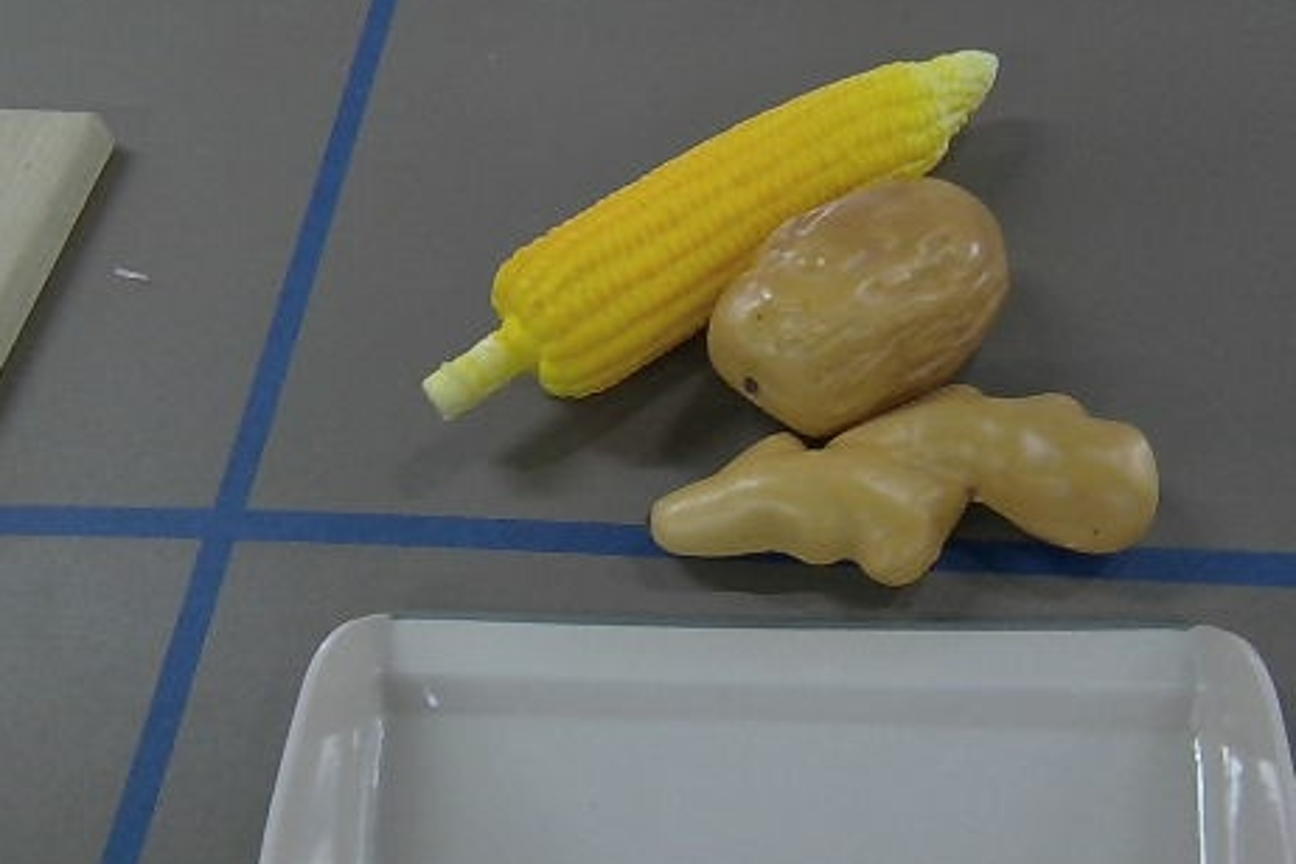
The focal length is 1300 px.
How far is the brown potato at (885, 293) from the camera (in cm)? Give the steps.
Physical size ≈ 8.8 cm
Edge pixels: (715, 369), (1002, 241)
Size in pixels = √((1002 - 715)² + (369 - 241)²) = 314 px
Depth = focal length × physical size / size in pixels = 1300 × 8.8 / 314 = 36.4 cm
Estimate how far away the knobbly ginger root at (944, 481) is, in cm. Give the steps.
Physical size ≈ 13.3 cm
Edge pixels: (651, 528), (1152, 449)
Size in pixels = √((1152 - 651)² + (528 - 449)²) = 507 px
Depth = focal length × physical size / size in pixels = 1300 × 13.3 / 507 = 34.1 cm
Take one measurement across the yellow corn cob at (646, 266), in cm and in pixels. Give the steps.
Physical size ≈ 20.9 cm
Edge pixels: (432, 401), (988, 53)
Size in pixels = √((988 - 432)² + (401 - 53)²) = 656 px
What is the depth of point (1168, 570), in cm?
35.0
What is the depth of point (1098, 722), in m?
0.328
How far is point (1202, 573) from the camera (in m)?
0.348
